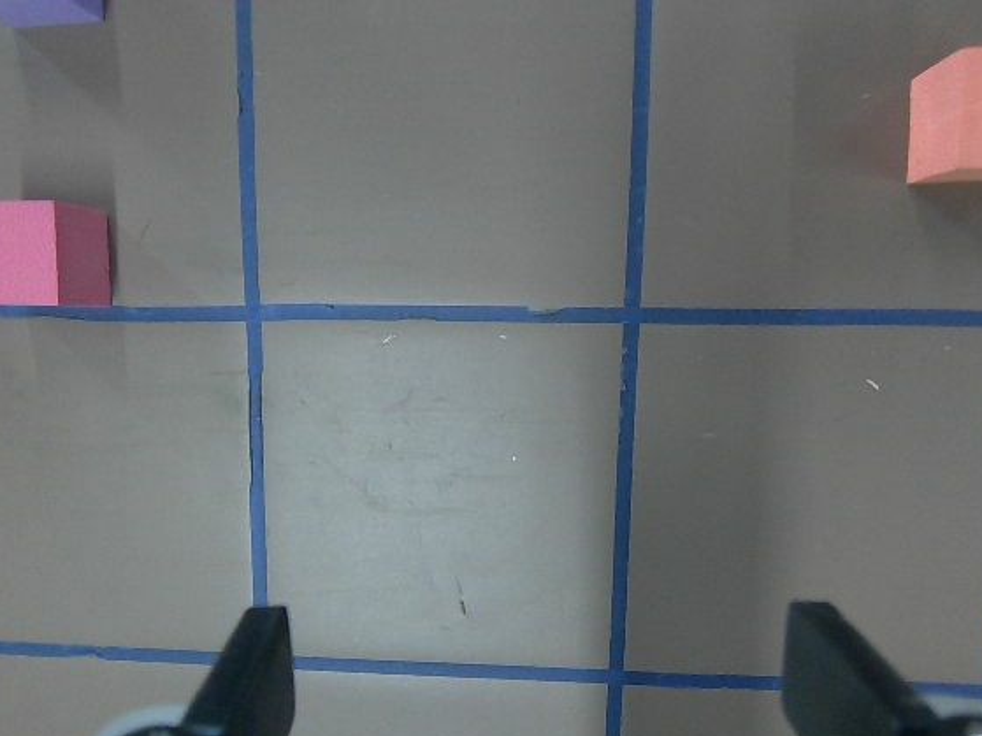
Considering only straight-line distance, is the orange block at (968, 97) more than 20 cm from the gripper's fingertips? (Y/N)
Y
Which direction on screen, down or up, brings the orange block at (968, 97) to the pinkish-red block at (28, 250)?
down
Would a leftward move of the gripper carry it away from the pinkish-red block at (28, 250)? (Y/N)
N
Will the fingertips stop short of the pinkish-red block at (28, 250) if the gripper is pushed forward 50 cm? (Y/N)
N
